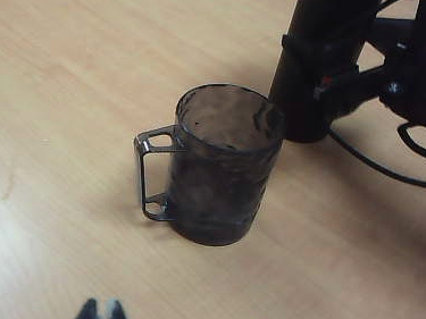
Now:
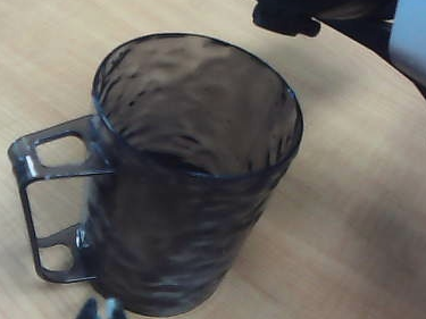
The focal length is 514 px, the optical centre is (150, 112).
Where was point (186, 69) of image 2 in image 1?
[227, 105]
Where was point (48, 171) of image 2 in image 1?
[154, 148]
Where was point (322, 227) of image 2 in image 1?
[317, 209]
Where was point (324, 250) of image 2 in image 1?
[317, 221]
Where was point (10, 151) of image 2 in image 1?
[135, 140]
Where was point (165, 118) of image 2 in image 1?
[215, 133]
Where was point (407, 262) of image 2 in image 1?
[373, 233]
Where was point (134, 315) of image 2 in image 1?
[195, 243]
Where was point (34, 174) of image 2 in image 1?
[147, 149]
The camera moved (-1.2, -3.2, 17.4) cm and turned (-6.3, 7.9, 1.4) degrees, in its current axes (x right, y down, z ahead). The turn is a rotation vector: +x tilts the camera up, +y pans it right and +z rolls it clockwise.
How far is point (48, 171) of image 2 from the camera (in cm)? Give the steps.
In image 1: (154, 148)
Lens distortion: small
With the camera's turn undone = (154, 148) rotated by (6.3, -7.9, -1.4) degrees = (83, 92)
Disparity in y = 92 - 171 = -79 px
Pixels from centre = 92 - 112 = -20 px
Depth = (focal length * move down - pixels from centre * move ahead) / disparity = (514 * (-3.2) - (-20) * 17.4) / (-79) = (-1644.8 - (-348)) / (-79) = -1296.8 / (-79) = 16.4 cm
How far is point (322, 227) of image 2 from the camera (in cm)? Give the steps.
In image 1: (317, 209)
Lens distortion: small
With the camera's turn undone = (317, 209) rotated by (6.3, -7.9, -1.4) degrees = (241, 146)
Disparity in x = 241 - 322 = -81 px
Pixels from centre = 241 - 150 = 91 px
Depth = (focal length * move right - pixels from centre * move ahead) / disparity = (514 * (-1.2) - 91 * 17.4) / (-81) = (-616.8 - 1583.4) / (-81) = -2200.2 / (-81) = 27.2 cm
